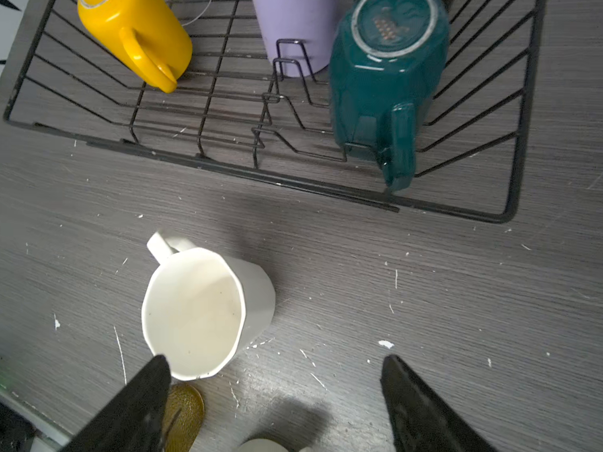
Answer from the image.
which object is closer to the fingertips, the black dish rack at (241, 121) or the yellow mug at (126, 15)? just the name please.
Answer: The black dish rack.
Is the gripper to the right or left of the white mug at (209, 298) in the image?
Answer: Right.
When the white mug at (209, 298) is moved to the black dish rack at (241, 121), is the motion up or down in the image?
Answer: Up.
